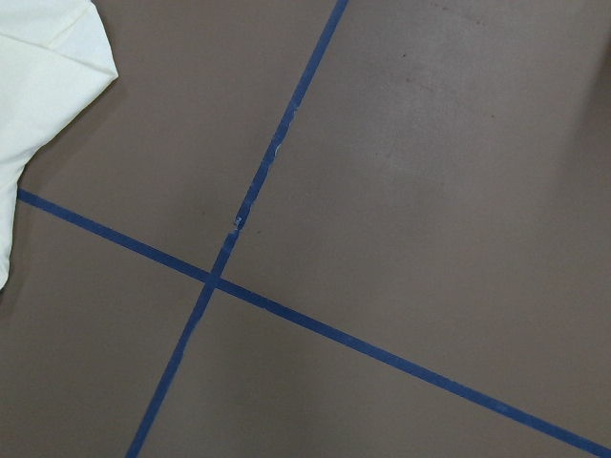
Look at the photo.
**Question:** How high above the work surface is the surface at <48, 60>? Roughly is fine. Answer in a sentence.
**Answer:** The surface at <48, 60> is 0 cm above the work surface.

